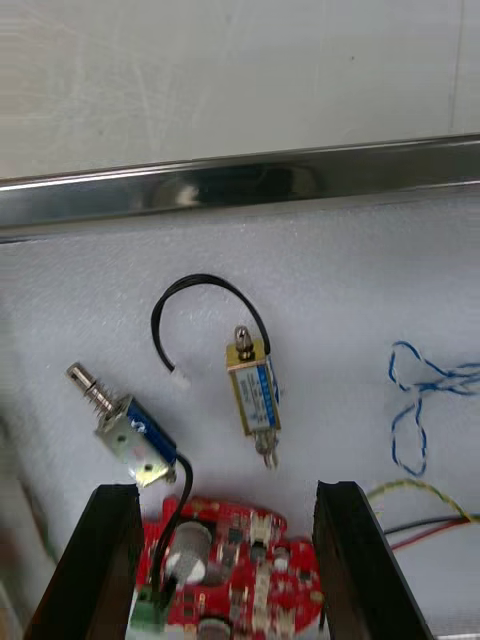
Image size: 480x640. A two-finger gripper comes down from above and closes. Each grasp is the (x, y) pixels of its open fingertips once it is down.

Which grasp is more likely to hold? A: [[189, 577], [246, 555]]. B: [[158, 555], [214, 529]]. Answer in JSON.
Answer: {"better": "B", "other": "misses"}

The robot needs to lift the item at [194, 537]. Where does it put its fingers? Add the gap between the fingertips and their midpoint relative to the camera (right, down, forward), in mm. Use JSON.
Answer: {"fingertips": [[140, 543], [238, 546]], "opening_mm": 40, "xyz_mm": [-17, 96, 159]}

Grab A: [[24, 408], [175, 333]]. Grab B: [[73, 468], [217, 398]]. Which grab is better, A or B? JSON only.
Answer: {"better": "B", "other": "slips"}

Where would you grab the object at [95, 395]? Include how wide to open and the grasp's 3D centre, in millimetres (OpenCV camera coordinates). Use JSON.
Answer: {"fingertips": [[97, 450], [176, 401]], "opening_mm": 38, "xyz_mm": [-36, 44, 148]}

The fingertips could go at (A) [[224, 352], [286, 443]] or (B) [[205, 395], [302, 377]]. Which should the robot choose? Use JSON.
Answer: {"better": "B", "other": "slips"}

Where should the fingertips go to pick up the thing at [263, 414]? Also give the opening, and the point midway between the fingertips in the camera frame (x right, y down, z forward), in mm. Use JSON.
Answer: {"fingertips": [[204, 400], [304, 384]], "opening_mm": 37, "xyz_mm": [9, 31, 146]}

